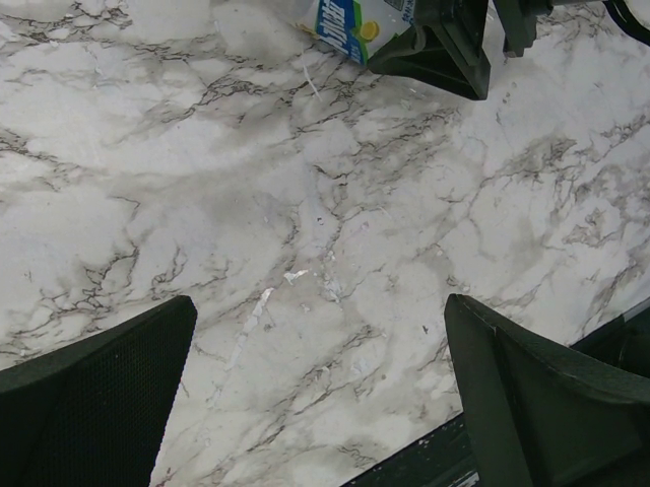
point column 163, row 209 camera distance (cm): 27.2
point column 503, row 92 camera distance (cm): 38.4
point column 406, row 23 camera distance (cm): 25.5
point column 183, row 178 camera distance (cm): 27.5
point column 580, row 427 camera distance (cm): 6.8
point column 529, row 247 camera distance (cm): 41.5
